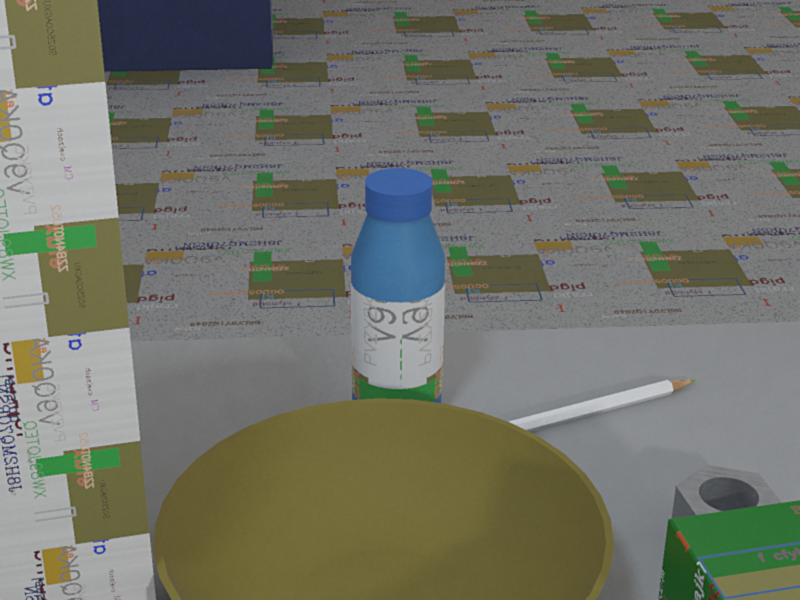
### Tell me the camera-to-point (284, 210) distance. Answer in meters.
2.66

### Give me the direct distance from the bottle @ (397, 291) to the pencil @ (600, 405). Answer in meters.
0.12

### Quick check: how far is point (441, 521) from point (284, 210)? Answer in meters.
2.10

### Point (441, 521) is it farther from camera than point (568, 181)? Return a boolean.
false

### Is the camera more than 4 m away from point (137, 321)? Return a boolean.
false

